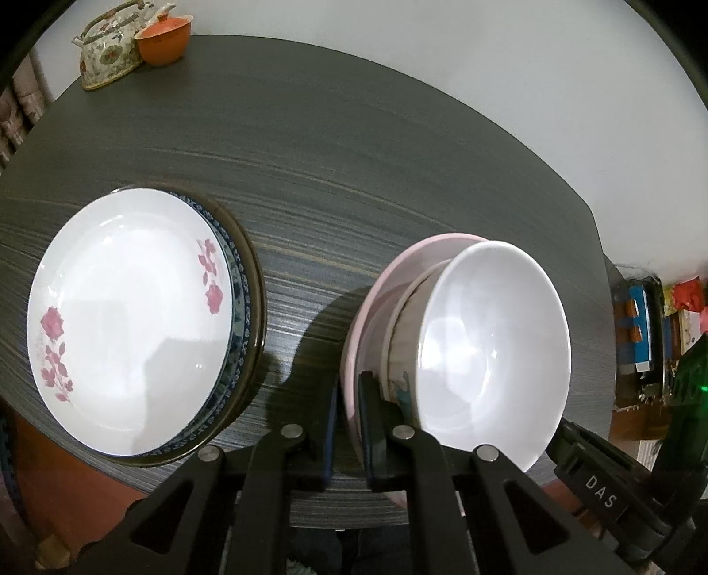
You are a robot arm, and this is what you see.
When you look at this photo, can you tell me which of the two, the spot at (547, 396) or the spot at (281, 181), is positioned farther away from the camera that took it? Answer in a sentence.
Given the spot at (547, 396) and the spot at (281, 181), the farther one from the lens is the spot at (281, 181).
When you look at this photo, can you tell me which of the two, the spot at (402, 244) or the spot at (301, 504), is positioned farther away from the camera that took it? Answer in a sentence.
Given the spot at (402, 244) and the spot at (301, 504), the farther one from the lens is the spot at (402, 244).
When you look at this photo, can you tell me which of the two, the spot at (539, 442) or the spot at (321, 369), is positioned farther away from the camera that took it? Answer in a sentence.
Given the spot at (539, 442) and the spot at (321, 369), the farther one from the lens is the spot at (321, 369).
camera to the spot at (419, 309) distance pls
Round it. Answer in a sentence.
Relative to the camera, the spot at (419, 309) sits at a depth of 10 centimeters.
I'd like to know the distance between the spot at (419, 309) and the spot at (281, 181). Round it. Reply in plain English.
Straight-line distance, the spot at (419, 309) to the spot at (281, 181): 16 centimeters.
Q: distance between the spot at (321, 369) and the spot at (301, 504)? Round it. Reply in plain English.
Straight-line distance, the spot at (321, 369) to the spot at (301, 504): 10 centimeters.
